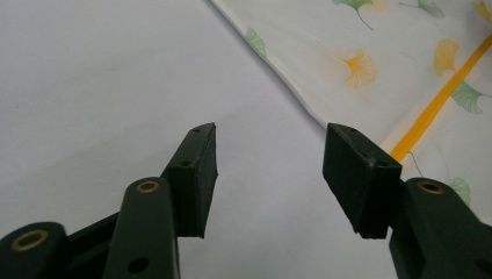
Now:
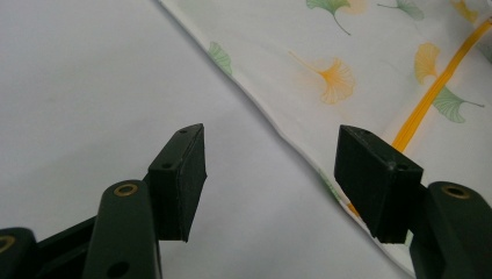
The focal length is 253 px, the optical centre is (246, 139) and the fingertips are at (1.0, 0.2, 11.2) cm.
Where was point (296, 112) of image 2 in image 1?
[323, 93]
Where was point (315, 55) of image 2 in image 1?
[340, 45]
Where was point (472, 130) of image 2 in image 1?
[490, 122]
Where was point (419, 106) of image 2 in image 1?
[437, 97]
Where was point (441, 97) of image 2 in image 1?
[459, 90]
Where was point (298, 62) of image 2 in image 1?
[325, 50]
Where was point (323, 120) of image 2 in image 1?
[347, 102]
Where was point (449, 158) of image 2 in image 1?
[466, 147]
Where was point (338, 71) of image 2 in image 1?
[361, 60]
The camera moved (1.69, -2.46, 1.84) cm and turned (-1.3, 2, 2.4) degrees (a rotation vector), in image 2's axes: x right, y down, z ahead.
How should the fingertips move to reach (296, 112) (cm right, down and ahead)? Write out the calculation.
Same point in image 1: (323, 93)
Lens distortion: small
With the camera's turn undone = (323, 93) rotated by (1.3, -2, -2.4) degrees = (312, 85)
Disparity in y = 85 - 112 = -27 px
Pixels from centre = 85 - 139 = -54 px
Depth = (focal length × move down - pixels from centre × move ahead) / disparity = (253 × (-2.46) - (-54) × 1.84) / (-27) = (-622.38 - (-99.36)) / (-27) = -523.02 / (-27) = 19.4 cm
Right of the camera = (x - centre x) × depth / focal length = (296 - 246) × 19.4 / 253 = 3.8 cm
Down from the camera = (y - centre y) × depth / focal length = (112 - 139) × 19.4 / 253 = -2.1 cm
From the fingertips = (right, down, depth) - fingertips = (3.8, -2.1, 19.4) - (1.0, 0.2, 11.2) = (2.8, -2.3, 8.2) cm
Between the fingers? no
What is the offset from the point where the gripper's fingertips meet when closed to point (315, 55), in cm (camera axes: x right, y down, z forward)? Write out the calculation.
Same point in image 1: (340, 45)
Lens distortion: small
With the camera's turn undone = (340, 45) rotated by (1.3, -2, -2.4) degrees = (327, 36)
Disparity in y = 36 - 55 = -19 px
Pixels from centre = 36 - 139 = -103 px
Depth = (focal length × move down - pixels from centre × move ahead) / disparity = (253 × (-2.46) - (-103) × 1.84) / (-19) = (-622.38 - (-189.52)) / (-19) = -432.86 / (-19) = 22.8 cm
Right of the camera = (x - centre x) × depth / focal length = (315 - 246) × 22.8 / 253 = 6.2 cm
Down from the camera = (y - centre y) × depth / focal length = (55 - 139) × 22.8 / 253 = -7.6 cm
From the fingertips = (right, down, depth) - fingertips = (6.2, -7.6, 22.8) - (1.0, 0.2, 11.2) = (5.2, -7.8, 11.6) cm
Between the fingers? no
